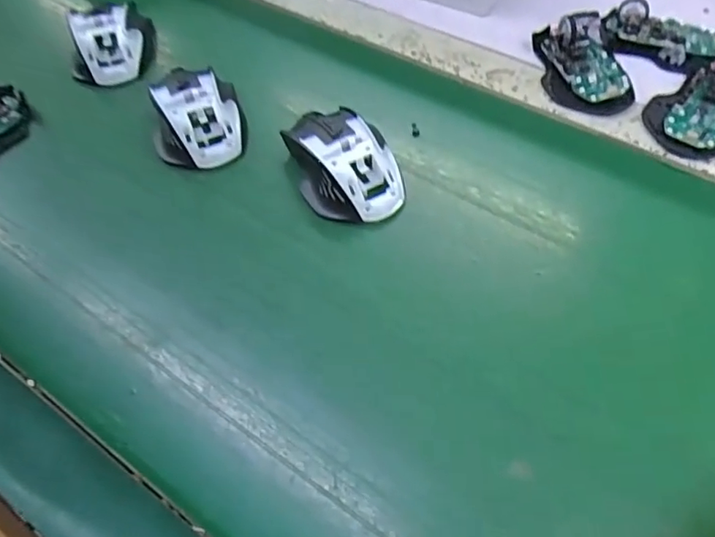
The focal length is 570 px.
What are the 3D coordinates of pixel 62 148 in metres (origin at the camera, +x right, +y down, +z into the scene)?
(-0.251, -0.102, 0.486)

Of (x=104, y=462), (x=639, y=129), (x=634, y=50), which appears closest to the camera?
(x=104, y=462)

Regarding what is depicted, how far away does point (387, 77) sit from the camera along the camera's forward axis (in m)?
0.51

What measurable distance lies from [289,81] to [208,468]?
0.34 m

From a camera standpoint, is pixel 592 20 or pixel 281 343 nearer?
pixel 281 343

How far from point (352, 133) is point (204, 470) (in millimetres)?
251

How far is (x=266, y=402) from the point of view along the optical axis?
0.34 metres

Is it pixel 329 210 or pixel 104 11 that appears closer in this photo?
pixel 329 210

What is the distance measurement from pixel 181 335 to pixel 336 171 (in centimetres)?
15.5

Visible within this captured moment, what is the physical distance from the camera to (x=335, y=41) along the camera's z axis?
0.54 meters

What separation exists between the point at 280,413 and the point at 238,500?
53 mm

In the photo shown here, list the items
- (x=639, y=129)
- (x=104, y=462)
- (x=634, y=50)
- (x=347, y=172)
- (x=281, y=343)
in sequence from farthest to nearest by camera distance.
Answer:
(x=634, y=50)
(x=639, y=129)
(x=347, y=172)
(x=281, y=343)
(x=104, y=462)

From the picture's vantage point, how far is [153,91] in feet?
1.49

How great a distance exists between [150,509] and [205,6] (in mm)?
492

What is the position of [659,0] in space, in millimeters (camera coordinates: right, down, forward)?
(308, -274, 573)

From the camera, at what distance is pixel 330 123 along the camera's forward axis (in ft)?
1.41

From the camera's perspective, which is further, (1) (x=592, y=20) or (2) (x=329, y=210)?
(1) (x=592, y=20)

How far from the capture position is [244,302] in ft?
1.27

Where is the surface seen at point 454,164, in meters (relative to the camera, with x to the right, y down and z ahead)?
(0.077, -0.084, 0.450)

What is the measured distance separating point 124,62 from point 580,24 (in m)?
0.42

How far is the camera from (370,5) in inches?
22.69

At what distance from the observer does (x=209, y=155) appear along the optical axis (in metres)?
0.45

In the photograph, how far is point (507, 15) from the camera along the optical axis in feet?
1.87
